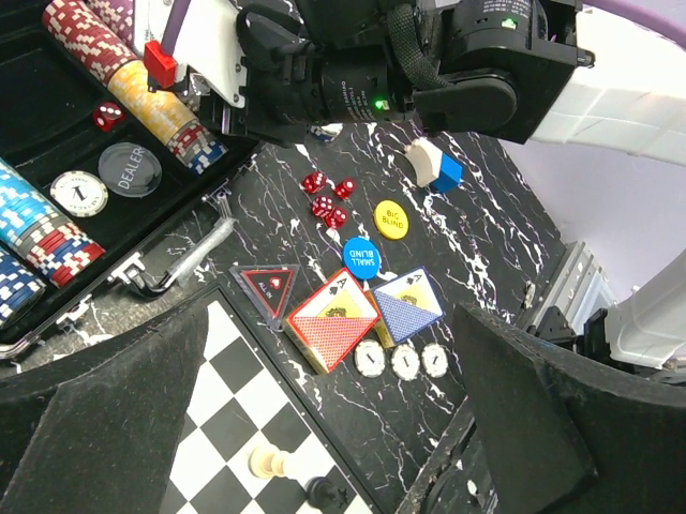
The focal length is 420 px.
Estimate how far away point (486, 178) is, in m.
0.674
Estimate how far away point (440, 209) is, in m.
0.586
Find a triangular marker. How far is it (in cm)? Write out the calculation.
Location: (268, 284)
Edge pixels: (264, 265), (265, 320)
Apparent span = √((265 - 264)² + (320 - 265)²) = 55 px
Real span ≈ 5.3 cm
Distance from the camera = focal length · real span / apparent span = 420 · 5.3 / 55 = 40.5 cm
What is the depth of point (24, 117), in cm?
33.0
